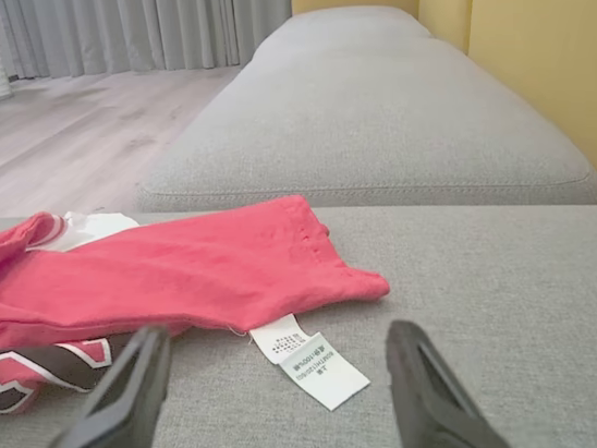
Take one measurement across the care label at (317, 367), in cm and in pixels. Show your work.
Actual span ≈ 3.3 cm
Endpoints: (298, 349), (349, 397)
Apparent span = √((349 - 298)² + (397 - 349)²) = 70 px
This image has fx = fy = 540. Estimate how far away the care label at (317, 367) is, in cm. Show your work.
Distance = focal length · actual span / apparent span = 540 · 3.3 / 70 = 25.5 cm
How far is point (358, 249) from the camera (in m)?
0.35
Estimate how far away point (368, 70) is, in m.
0.95
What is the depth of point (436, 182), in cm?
57.1
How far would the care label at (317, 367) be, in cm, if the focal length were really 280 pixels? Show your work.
Distance = focal length · actual span / apparent span = 280 · 3.3 / 70 = 13.2 cm
